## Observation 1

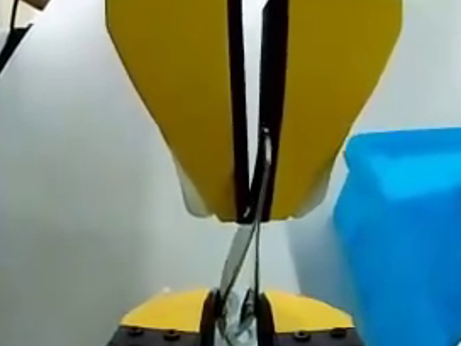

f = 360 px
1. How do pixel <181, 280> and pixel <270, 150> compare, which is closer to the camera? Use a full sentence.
Between pixel <181, 280> and pixel <270, 150>, the lens is nearest to pixel <270, 150>.
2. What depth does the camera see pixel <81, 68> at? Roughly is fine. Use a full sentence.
The depth of pixel <81, 68> is 28 cm.
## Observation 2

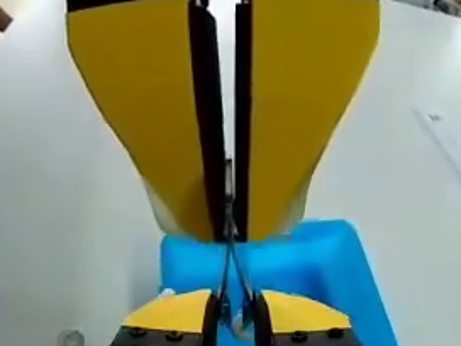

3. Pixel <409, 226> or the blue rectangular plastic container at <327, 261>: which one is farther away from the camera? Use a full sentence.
Between pixel <409, 226> and the blue rectangular plastic container at <327, 261>, the greater distance from the camera belongs to pixel <409, 226>.
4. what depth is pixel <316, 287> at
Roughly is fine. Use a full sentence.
Pixel <316, 287> lies at roughly 24 cm from the camera.
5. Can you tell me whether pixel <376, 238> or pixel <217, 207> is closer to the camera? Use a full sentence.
Depth-wise, of pixel <376, 238> and pixel <217, 207>, the nearer is pixel <217, 207>.
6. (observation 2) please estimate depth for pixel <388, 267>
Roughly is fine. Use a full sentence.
In camera coordinates, pixel <388, 267> has a depth of 26 cm.
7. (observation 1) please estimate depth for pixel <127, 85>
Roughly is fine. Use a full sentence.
Along the camera's viewing axis, pixel <127, 85> is 27 cm out.
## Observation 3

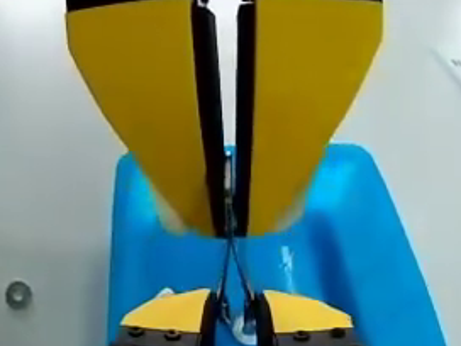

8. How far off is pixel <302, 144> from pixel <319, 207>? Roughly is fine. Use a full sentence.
Taking depth into account, pixel <319, 207> and pixel <302, 144> are 14 cm apart.
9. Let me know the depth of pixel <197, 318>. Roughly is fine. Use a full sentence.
In camera coordinates, pixel <197, 318> has a depth of 9 cm.
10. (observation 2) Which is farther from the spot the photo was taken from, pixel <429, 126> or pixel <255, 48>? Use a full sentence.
For pixel <429, 126> versus pixel <255, 48>, the deeper object is pixel <429, 126>.
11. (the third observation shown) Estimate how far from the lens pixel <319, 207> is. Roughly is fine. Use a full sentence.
The z-distance from the camera to pixel <319, 207> is 20 cm.
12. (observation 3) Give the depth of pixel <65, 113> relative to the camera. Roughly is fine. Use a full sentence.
The depth of pixel <65, 113> is 24 cm.
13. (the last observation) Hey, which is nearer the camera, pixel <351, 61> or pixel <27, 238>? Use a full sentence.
Of pixel <351, 61> and pixel <27, 238>, the one in front from the camera's view is pixel <351, 61>.
